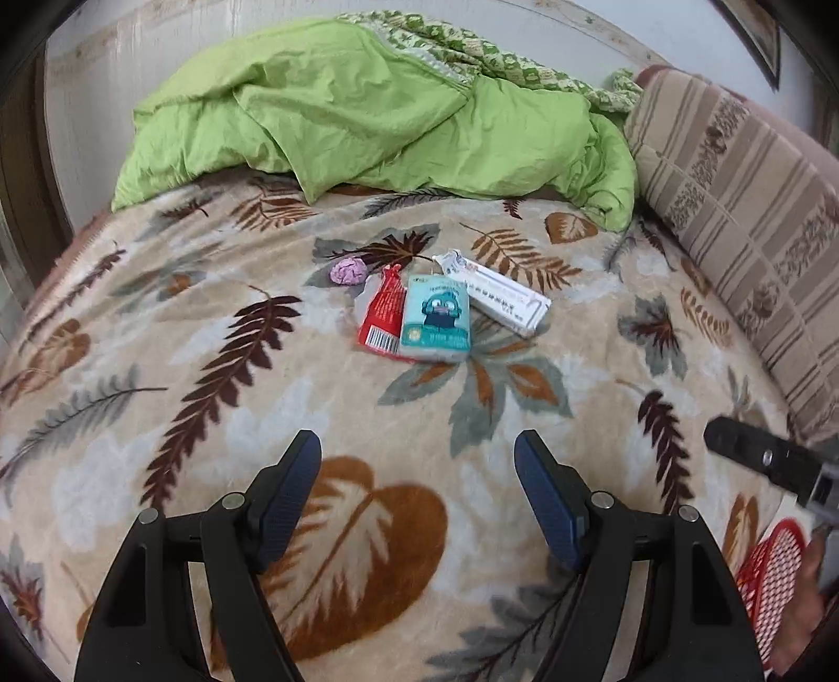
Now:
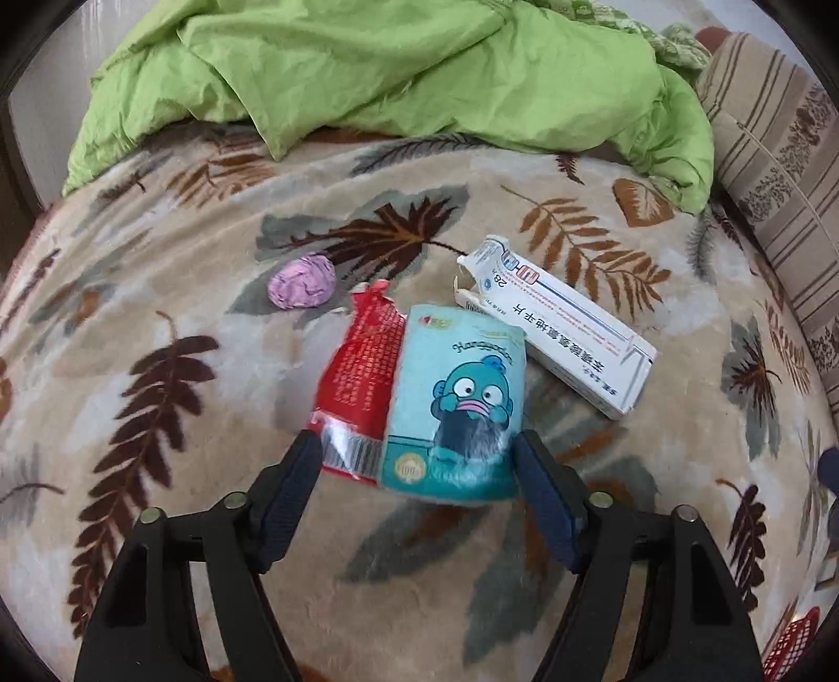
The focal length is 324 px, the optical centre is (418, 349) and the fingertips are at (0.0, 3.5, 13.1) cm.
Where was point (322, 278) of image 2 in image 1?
[361, 268]
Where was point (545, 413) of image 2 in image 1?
[483, 331]
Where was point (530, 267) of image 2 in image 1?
[473, 264]
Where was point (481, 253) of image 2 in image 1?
[444, 255]
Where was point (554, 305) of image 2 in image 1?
[486, 281]
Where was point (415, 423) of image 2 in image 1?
[415, 317]
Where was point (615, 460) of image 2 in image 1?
[530, 357]
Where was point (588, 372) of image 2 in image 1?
[505, 310]
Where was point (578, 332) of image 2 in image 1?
[499, 292]
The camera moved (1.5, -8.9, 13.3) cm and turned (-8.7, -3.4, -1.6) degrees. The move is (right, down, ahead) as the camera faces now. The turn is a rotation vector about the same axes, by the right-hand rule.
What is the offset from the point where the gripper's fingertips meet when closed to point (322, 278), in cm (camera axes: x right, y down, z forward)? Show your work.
Match in image 1: (361, 268)
Lens distortion: small
Corrected for the turn = (361, 268) rotated by (8.7, 3.4, 1.6) degrees = (381, 213)
Shift in y = 213 - 278 = -65 px
Pixels from centre = 213 - 349 = -136 px
Depth = (focal length * move down - pixels from centre * move ahead) / shift = (324 * (-8.9) - (-136) * 13.3) / (-65) = (-2883.6 - (-1808.8)) / (-65) = -1074.8 / (-65) = 16.5 cm
Right of the camera ~ -5.2 cm
Down from the camera ~ -3.8 cm
From the fingertips = (right, down, depth) - fingertips = (-5.2, -3.8, 16.5) - (0.0, 3.5, 13.1) = (-5.2, -7.3, 3.4) cm
Between the fingers? no
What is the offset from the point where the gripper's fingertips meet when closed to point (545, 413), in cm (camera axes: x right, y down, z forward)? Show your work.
Match in image 1: (483, 331)
Lens distortion: small
Corrected for the turn = (483, 331) rotated by (8.7, 3.4, 1.6) degrees = (506, 282)
Shift in y = 282 - 413 = -131 px
Pixels from centre = 282 - 349 = -67 px
Depth = (focal length * move down - pixels from centre * move ahead) / shift = (324 * (-8.9) - (-67) * 13.3) / (-131) = (-2883.6 - (-891.1)) / (-131) = -1992.5 / (-131) = 15.2 cm
Right of the camera ~ 6.4 cm
Down from the camera ~ 3.2 cm
From the fingertips = (right, down, depth) - fingertips = (6.4, 3.2, 15.2) - (0.0, 3.5, 13.1) = (6.4, -0.3, 2.1) cm
Between the fingers? no
